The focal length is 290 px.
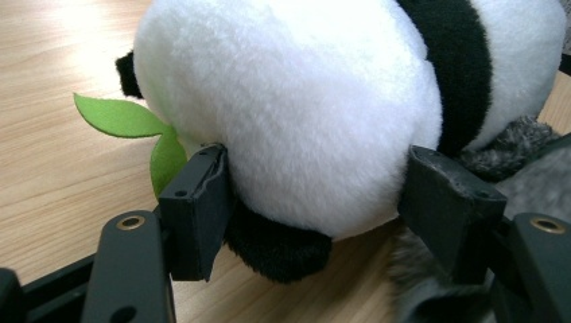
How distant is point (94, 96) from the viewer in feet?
0.657

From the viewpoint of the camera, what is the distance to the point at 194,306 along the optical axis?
130 millimetres

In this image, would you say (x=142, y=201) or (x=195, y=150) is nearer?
(x=195, y=150)

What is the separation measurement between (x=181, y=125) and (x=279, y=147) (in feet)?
0.159

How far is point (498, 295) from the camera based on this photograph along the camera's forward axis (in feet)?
0.213

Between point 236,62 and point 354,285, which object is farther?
point 354,285

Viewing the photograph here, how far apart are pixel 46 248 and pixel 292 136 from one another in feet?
0.428

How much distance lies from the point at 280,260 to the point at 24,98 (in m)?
0.205

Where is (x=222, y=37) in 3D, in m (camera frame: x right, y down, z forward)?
(-0.021, -0.041, 0.096)

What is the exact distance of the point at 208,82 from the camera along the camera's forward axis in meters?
0.093

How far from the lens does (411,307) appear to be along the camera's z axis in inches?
5.26

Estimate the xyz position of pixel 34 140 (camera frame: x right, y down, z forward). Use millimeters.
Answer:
(-146, -12, 168)

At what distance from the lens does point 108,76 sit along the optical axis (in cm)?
21.6

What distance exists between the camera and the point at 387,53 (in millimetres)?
104

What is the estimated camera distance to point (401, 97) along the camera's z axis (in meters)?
0.092

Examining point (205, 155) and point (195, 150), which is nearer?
point (205, 155)

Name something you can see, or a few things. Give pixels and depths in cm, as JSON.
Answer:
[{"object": "plush panda", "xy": [290, 106], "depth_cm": 8.5}]

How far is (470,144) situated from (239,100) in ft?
0.367
